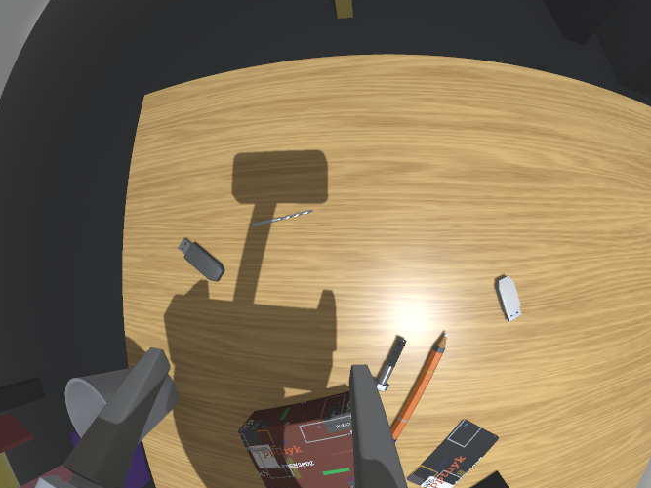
Give me the depth of point column 134, row 279. Tell me briefly. -> The range from the camera to point column 134, row 279 is 26.6 cm.
Give me the depth of the card at column 453, row 458. Tell me briefly. -> The range from the camera to the card at column 453, row 458 is 21.2 cm.
Give me the depth of the pencil at column 420, row 387. Tell me briefly. -> The range from the camera to the pencil at column 420, row 387 is 21.5 cm.
